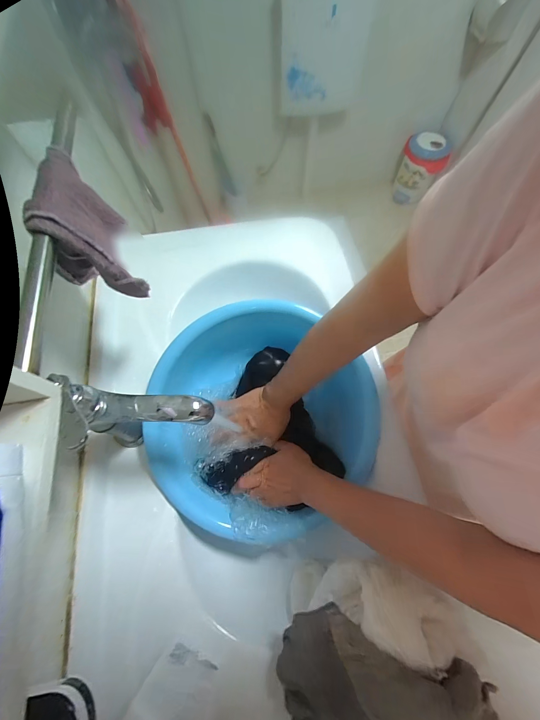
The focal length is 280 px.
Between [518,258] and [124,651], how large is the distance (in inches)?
22.04

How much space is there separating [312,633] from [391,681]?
80 mm

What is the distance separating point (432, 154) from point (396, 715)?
200.2 cm

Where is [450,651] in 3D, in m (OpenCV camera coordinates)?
(0.192, 0.309, 0.295)

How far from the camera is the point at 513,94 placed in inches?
40.45

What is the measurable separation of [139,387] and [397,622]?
0.47 metres

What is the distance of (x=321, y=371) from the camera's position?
38.5 cm

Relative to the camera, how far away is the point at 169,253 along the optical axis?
0.57 m

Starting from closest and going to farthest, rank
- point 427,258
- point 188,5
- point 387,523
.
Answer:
point 427,258 → point 387,523 → point 188,5

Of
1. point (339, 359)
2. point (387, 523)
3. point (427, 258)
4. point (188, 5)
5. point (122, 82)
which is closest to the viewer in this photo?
point (427, 258)

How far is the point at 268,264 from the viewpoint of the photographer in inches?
24.35

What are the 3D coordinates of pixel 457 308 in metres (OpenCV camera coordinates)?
(0.153, -0.042, 0.227)

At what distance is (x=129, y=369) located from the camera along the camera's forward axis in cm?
47.9

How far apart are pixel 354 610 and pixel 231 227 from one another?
64.8 centimetres

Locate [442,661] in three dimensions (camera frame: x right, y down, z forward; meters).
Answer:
(0.178, 0.310, 0.285)

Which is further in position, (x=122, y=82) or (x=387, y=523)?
(x=122, y=82)

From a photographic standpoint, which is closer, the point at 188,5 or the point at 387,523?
the point at 387,523

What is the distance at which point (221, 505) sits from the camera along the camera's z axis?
0.44 meters

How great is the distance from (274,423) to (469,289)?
339 millimetres

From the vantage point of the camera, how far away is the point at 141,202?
0.82m

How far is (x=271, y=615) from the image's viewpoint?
14.84 inches

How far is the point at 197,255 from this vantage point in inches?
23.14

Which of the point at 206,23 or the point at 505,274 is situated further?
the point at 206,23
